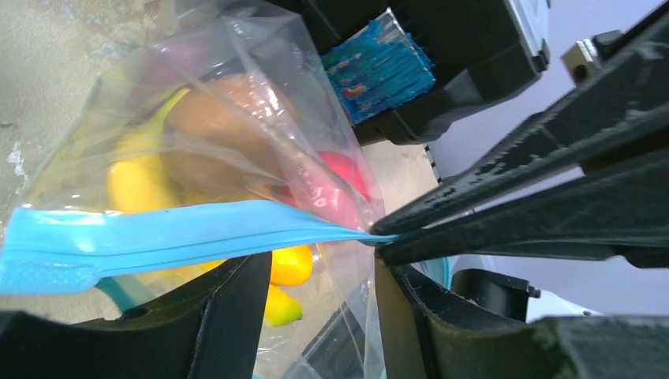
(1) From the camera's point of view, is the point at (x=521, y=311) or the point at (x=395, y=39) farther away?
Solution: point at (x=521, y=311)
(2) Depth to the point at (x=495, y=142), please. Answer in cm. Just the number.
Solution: 53
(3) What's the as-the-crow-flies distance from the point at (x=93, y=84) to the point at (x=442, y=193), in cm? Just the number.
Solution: 25
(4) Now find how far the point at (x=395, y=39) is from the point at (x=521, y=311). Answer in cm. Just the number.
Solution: 24
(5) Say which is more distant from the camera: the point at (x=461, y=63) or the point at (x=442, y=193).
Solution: point at (x=461, y=63)
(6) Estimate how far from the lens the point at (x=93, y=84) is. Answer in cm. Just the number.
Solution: 23
